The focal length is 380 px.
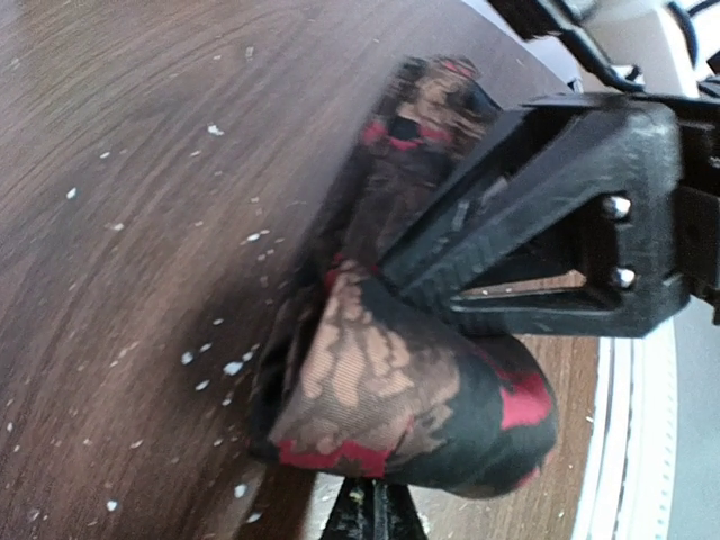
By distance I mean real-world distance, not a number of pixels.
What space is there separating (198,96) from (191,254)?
0.083 meters

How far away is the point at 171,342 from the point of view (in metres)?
0.110

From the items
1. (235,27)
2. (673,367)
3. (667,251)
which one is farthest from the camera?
(673,367)

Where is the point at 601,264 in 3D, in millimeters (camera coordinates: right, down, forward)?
(65, -5, 94)

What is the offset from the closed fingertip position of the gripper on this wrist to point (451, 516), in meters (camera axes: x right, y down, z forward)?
(0.031, 0.041, 0.034)

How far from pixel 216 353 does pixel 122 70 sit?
0.145 m

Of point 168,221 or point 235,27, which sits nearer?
point 168,221

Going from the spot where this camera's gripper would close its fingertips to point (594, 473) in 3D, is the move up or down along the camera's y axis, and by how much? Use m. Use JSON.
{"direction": "down", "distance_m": 0.056}

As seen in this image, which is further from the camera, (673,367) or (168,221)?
(673,367)

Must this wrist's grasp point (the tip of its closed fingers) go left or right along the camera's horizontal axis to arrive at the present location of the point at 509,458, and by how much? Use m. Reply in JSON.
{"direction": "right", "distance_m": 0.032}

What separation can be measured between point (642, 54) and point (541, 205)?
6.3cm

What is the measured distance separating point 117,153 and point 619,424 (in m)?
0.304

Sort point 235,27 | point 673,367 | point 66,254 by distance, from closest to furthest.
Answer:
1. point 66,254
2. point 235,27
3. point 673,367

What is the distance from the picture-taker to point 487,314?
97mm

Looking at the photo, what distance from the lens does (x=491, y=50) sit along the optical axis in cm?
32.1

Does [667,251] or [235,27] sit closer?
[667,251]

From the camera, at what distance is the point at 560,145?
3.27 inches

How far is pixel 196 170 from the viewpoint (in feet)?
0.447

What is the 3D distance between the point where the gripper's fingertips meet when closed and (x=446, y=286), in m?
0.054

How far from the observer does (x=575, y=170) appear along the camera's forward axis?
7.6cm

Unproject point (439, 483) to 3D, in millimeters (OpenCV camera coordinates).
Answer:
(16, 47, 78)

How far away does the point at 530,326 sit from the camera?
98 millimetres

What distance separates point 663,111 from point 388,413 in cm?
9.7

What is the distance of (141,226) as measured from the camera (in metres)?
0.118

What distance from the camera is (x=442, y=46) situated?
10.79 inches

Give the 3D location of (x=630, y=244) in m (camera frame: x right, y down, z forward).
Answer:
(0.067, -0.009, 0.082)

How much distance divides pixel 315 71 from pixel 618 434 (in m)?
0.284
